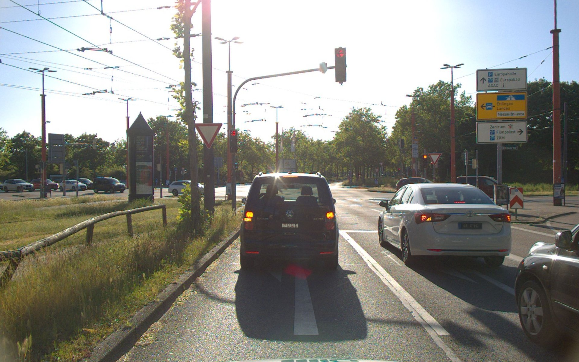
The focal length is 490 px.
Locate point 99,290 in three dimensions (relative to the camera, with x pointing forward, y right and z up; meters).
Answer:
(5.91, -2.36, -1.30)

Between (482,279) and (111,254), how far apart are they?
579cm

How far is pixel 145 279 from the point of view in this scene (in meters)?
6.74

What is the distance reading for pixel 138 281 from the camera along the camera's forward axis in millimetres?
6180

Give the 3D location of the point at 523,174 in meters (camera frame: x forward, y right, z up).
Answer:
(68.49, 32.29, 0.47)

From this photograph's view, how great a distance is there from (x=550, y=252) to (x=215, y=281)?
4.63 metres

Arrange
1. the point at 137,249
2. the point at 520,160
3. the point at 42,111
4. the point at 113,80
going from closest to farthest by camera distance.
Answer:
the point at 137,249 → the point at 113,80 → the point at 42,111 → the point at 520,160

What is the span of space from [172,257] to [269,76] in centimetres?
1071

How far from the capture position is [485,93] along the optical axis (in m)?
22.4

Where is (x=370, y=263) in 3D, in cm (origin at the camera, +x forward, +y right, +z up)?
(897, 141, -150)

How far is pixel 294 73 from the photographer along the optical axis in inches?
690

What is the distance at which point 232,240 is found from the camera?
11704 millimetres

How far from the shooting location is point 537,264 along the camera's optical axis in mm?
4762

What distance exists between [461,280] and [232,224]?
754 cm

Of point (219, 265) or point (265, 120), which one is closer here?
point (219, 265)

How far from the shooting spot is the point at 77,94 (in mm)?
22002

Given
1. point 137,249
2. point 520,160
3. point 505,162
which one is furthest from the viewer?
point 505,162

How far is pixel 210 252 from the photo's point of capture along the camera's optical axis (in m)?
9.36

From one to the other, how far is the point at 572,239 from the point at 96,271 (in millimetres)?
5750

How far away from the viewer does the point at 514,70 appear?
72.9 feet

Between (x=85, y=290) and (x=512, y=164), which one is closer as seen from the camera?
(x=85, y=290)

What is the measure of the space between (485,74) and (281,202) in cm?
1636

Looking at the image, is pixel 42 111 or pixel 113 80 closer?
pixel 113 80
